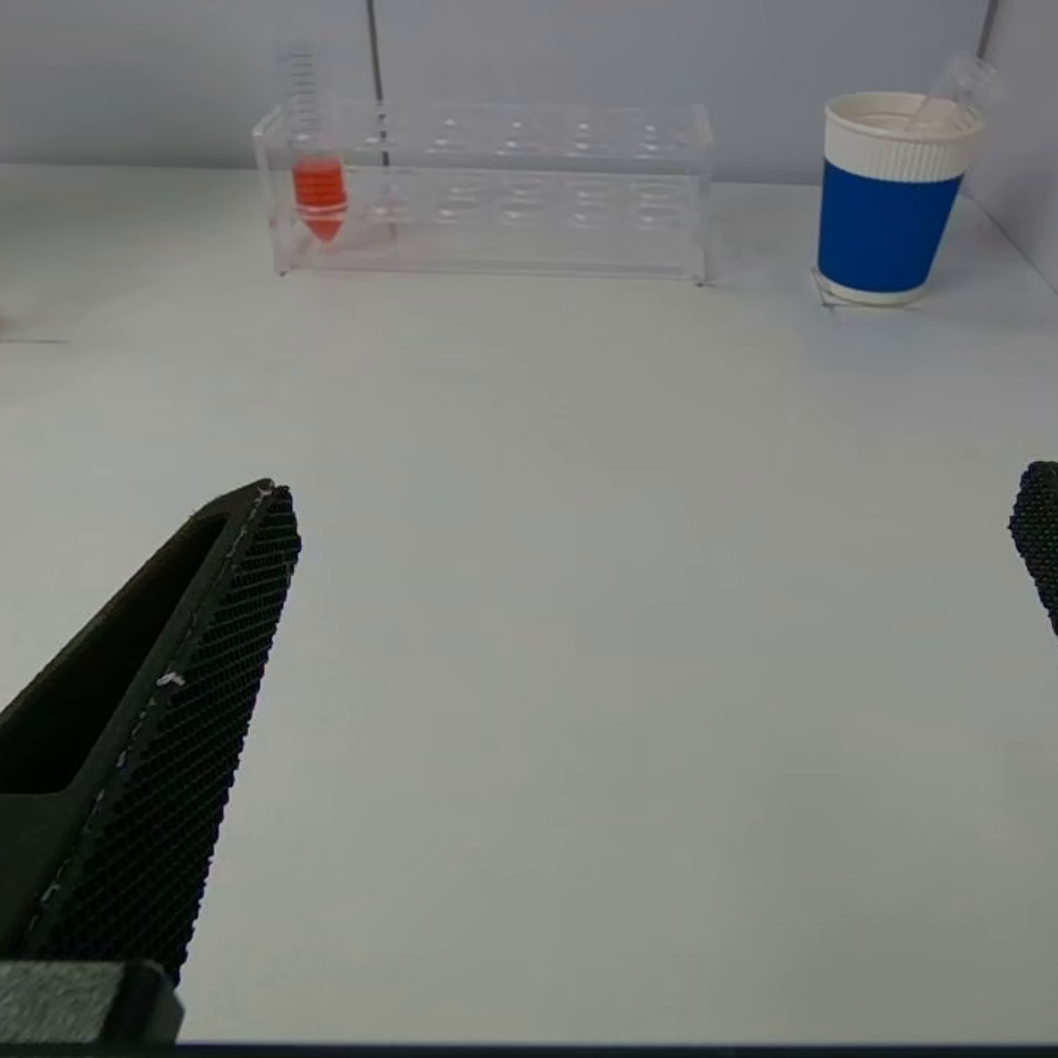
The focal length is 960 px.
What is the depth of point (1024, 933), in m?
0.230
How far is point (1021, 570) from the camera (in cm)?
33.8
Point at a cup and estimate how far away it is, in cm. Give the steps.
Pixel: (891, 163)
Endpoints: (894, 304), (907, 93)
Apparent size = √((907 - 894)² + (304 - 93)²) = 211 px
Actual size ≈ 10.9 cm
Distance = focal length × actual size / apparent size = 960 × 10.9 / 211 = 49.6 cm
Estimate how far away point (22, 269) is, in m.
0.524
